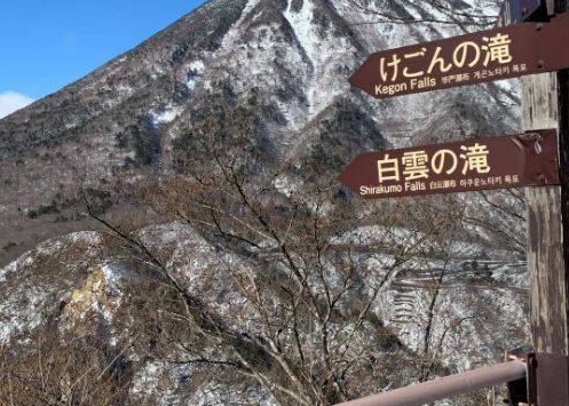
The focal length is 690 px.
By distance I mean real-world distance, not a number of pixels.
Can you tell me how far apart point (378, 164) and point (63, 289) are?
20815 millimetres

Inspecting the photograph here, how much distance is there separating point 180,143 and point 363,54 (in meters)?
27.2

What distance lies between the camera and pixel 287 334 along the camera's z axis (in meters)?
15.4

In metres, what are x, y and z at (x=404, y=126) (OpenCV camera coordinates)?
(10.10, -6.45, 57.88)

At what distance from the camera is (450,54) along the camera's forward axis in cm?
266

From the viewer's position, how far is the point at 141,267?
14860 millimetres

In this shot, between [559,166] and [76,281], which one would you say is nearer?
[559,166]

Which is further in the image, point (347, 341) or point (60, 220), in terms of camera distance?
point (60, 220)

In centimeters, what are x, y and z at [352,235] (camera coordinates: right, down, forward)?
(150, 71, 1527)

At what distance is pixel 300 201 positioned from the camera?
38.0 feet

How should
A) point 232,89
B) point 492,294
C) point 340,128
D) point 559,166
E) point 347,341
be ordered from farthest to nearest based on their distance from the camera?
1. point 232,89
2. point 340,128
3. point 492,294
4. point 347,341
5. point 559,166

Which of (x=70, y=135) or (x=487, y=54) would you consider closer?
(x=487, y=54)

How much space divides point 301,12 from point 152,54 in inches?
661

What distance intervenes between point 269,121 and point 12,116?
26.8 m

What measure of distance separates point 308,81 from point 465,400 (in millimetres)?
51084

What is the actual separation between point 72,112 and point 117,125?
23.5 feet

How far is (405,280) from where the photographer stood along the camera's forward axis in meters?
25.5

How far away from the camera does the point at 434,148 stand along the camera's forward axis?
2.61 m

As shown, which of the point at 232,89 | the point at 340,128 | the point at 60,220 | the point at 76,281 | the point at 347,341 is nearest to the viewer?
the point at 347,341

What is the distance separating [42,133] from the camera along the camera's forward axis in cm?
6075

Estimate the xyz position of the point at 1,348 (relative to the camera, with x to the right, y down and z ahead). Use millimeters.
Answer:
(-4335, 2229, 10457)

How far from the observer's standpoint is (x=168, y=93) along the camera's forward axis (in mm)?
64752

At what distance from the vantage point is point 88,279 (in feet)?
71.0
